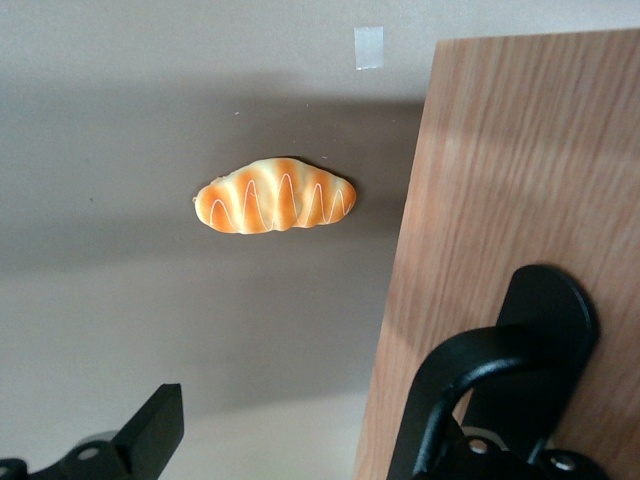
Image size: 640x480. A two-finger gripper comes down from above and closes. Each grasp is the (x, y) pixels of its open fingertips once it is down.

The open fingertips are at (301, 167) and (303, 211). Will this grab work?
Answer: No

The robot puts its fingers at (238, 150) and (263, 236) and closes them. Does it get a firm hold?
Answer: Yes

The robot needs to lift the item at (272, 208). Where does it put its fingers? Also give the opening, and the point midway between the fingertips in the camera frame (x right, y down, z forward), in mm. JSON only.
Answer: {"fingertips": [[277, 143], [278, 232]], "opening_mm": 80, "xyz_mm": [-39, -48, 338]}

